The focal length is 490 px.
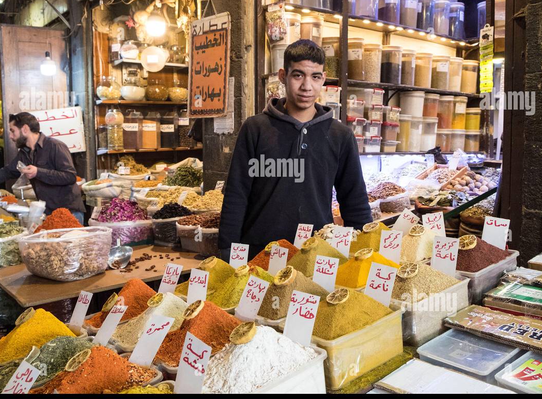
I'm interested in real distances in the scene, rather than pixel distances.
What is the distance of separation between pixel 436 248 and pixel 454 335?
0.34 m

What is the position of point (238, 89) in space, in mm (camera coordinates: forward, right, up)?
(3660, -238, 820)

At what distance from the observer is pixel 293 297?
1160 mm

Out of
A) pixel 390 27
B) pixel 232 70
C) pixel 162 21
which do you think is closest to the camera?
pixel 232 70

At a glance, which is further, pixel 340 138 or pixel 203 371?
pixel 340 138

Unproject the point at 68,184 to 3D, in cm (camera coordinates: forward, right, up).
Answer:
(404, -165, 12)

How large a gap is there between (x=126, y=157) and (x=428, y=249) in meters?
5.14

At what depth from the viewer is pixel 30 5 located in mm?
8166

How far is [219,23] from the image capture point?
3.76m

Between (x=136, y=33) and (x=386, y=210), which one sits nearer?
(x=386, y=210)

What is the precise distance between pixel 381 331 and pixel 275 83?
2634 mm

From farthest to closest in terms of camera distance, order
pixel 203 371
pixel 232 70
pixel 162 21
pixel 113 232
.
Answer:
pixel 162 21
pixel 232 70
pixel 113 232
pixel 203 371

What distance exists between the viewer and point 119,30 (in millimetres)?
6103

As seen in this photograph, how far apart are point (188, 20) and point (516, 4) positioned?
169 inches

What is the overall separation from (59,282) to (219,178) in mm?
1759

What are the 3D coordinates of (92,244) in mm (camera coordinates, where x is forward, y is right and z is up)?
(2407, -864, -217)

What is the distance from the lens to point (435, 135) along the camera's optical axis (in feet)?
15.9

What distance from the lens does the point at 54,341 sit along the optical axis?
49.3 inches

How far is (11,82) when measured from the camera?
5844 mm

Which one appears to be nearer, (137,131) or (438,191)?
(438,191)

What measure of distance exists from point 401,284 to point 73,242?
5.33ft

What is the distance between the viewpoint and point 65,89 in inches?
252

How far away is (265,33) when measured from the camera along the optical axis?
3617 mm
